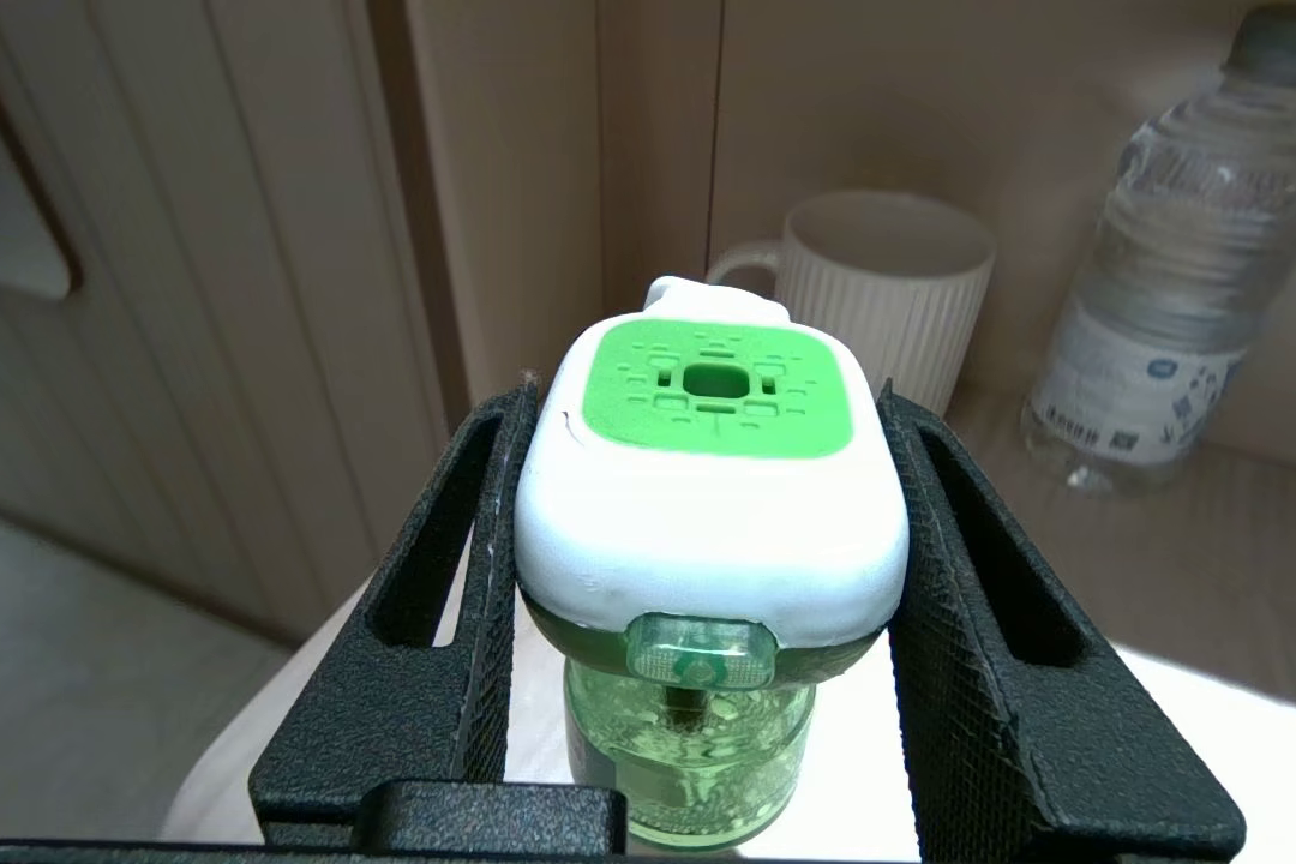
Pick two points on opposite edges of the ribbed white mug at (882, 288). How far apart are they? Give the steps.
True size ≈ 10.5 cm
Endpoints: (752, 244), (976, 321)
Size in pixels = √((976 - 752)² + (321 - 244)²) = 237 px
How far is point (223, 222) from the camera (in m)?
0.658
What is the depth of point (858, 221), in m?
0.382
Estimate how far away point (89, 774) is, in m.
1.037
